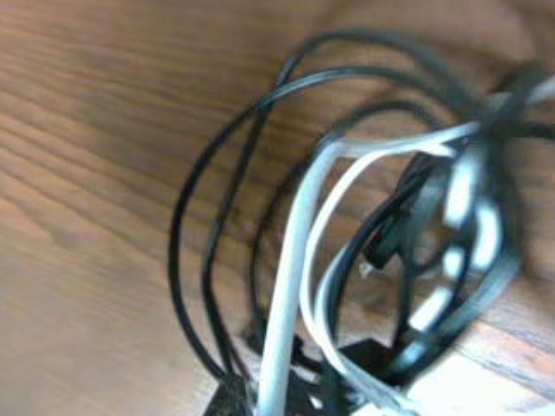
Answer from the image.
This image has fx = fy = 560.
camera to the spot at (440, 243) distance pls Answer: 21.0 cm.
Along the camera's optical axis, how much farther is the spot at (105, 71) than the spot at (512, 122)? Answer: 8.5 cm.
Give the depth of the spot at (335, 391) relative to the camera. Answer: 22.1 cm.
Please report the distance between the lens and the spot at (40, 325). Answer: 31.4 cm.
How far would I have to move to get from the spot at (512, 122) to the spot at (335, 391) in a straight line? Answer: 12.0 cm.
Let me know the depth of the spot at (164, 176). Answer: 27.1 cm.
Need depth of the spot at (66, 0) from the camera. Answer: 29.8 cm.
